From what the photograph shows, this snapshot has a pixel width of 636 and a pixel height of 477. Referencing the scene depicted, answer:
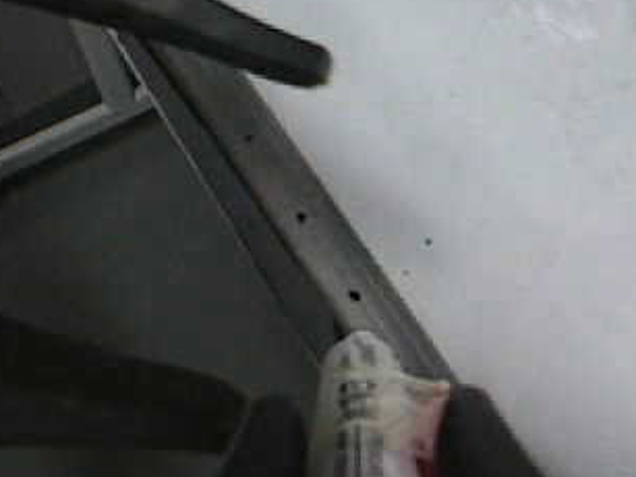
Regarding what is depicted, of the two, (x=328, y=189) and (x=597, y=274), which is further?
(x=328, y=189)

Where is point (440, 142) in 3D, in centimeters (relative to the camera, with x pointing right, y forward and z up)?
(3.3, 26.8, 2.6)

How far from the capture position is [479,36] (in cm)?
26.1

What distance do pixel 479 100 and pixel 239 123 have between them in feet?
0.284

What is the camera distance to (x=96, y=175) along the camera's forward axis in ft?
4.345

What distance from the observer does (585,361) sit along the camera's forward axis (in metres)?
0.240

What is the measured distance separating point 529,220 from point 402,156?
44 mm

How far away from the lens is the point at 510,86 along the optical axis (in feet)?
0.833

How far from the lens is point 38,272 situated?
129.7cm

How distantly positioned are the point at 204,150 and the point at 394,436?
231mm

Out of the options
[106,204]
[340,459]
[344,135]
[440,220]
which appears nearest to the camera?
[340,459]

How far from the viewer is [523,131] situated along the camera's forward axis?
0.825 ft

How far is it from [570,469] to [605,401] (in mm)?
19

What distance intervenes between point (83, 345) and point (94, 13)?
0.180 feet

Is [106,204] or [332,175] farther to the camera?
[106,204]

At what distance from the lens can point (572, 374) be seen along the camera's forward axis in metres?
0.242

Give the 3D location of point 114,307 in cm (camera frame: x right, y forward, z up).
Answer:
(-24.0, 122.3, -8.2)

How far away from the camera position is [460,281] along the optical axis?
0.263 m

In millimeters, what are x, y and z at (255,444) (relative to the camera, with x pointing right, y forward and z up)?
(-6, 100, -20)

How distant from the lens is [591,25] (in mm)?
240

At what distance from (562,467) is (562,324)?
0.034m

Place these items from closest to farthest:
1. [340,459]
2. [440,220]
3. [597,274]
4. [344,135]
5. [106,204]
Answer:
[340,459] < [597,274] < [440,220] < [344,135] < [106,204]

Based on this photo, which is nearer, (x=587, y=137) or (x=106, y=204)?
(x=587, y=137)
